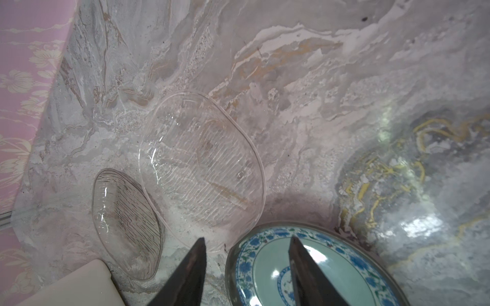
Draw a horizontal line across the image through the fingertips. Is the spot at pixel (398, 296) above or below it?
In the image, the spot at pixel (398, 296) is below the fingertips.
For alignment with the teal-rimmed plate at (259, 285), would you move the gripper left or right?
Right, judging by the image.
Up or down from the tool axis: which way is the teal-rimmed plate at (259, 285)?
The gripper should go down.
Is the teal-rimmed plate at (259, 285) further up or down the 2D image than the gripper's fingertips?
The teal-rimmed plate at (259, 285) is further down in the 2D image.
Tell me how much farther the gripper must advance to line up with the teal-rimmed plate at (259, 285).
That'd be 38 millimeters.
